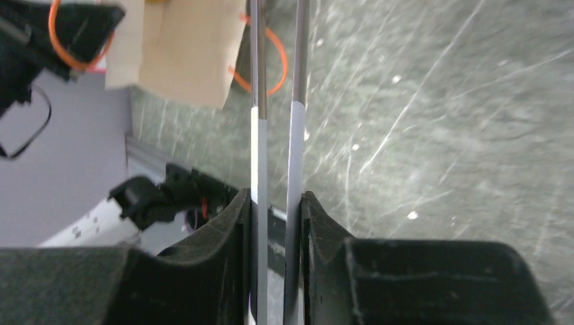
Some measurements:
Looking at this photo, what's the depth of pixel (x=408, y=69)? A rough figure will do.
32cm
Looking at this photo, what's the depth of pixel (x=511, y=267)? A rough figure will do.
3cm
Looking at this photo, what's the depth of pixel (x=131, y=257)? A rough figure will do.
4cm
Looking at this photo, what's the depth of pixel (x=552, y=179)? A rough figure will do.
26cm
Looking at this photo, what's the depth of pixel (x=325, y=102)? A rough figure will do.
39cm
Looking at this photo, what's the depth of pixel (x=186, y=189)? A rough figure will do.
56cm
